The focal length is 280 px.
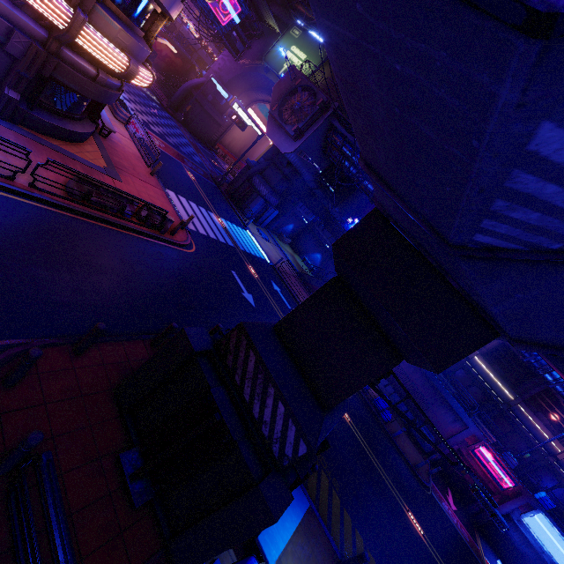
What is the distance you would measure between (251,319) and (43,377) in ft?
34.1

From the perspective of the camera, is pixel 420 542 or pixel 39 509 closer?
pixel 39 509

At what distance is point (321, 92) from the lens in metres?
24.3

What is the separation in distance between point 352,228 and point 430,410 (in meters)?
25.8

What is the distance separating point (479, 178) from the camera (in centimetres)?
173

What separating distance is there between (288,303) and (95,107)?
16918 mm

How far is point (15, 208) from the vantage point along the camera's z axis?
854cm

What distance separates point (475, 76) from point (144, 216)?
1362cm

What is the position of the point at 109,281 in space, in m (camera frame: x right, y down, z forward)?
(-5.82, -0.01, 9.52)

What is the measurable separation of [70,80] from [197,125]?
1284 inches

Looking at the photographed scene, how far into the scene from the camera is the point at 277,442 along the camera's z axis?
562cm

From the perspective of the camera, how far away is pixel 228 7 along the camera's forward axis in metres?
31.4

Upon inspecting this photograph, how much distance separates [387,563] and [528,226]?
14434 mm

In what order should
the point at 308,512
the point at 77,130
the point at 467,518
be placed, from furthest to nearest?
the point at 467,518 → the point at 77,130 → the point at 308,512

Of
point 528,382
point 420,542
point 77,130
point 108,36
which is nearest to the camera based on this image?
point 108,36

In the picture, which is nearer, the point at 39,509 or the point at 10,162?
the point at 39,509

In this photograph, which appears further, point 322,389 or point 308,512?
point 308,512

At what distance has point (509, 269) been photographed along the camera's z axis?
3.24m

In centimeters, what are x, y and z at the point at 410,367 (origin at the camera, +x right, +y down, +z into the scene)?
(1184, 793, 2603)

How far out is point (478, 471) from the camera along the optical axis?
76.3ft

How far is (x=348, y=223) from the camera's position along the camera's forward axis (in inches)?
1709

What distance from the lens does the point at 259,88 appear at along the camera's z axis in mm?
38531

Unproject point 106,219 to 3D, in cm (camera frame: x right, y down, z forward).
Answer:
(-705, -249, 1131)
